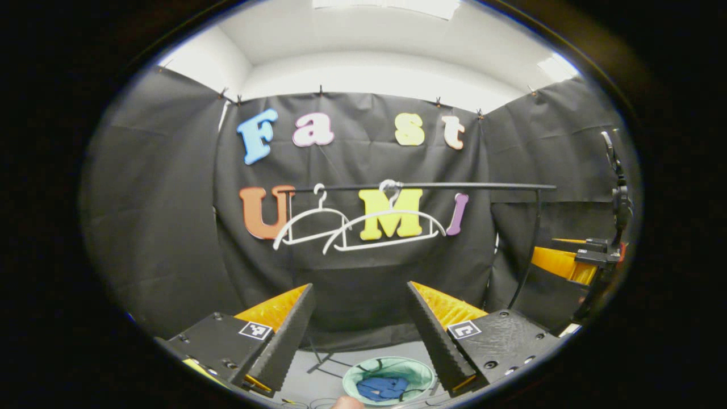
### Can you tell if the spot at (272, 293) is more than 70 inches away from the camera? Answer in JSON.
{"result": false}

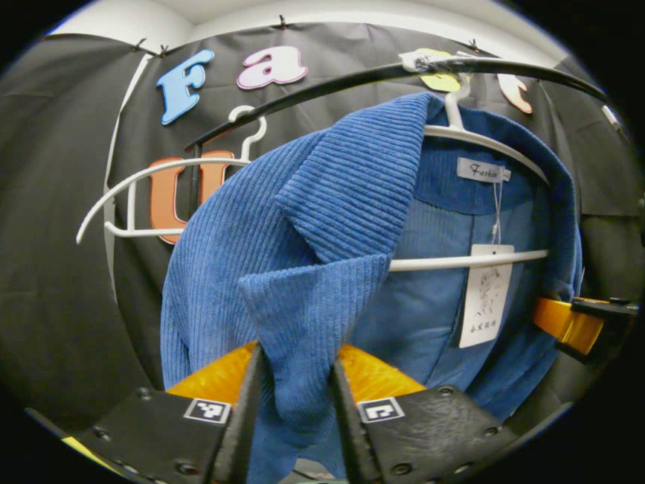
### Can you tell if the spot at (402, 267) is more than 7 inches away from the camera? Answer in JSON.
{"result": false}

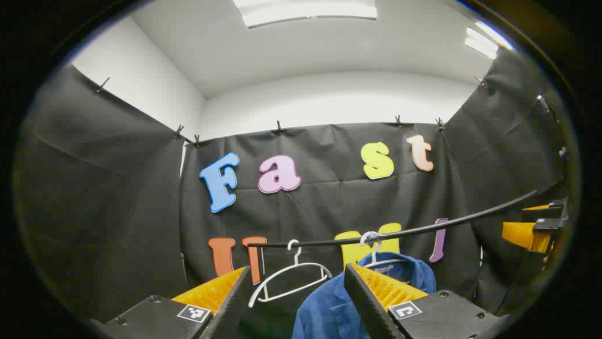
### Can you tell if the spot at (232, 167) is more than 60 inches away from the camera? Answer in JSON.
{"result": false}

